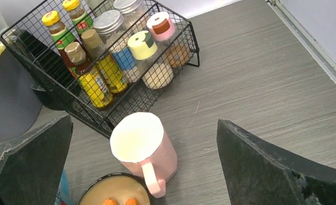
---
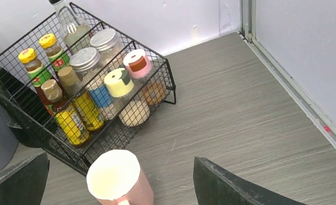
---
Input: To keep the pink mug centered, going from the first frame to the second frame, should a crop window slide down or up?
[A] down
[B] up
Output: A
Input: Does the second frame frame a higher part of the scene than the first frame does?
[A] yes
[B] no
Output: A
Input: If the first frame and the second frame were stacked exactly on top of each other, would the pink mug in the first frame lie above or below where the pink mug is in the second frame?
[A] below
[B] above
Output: B
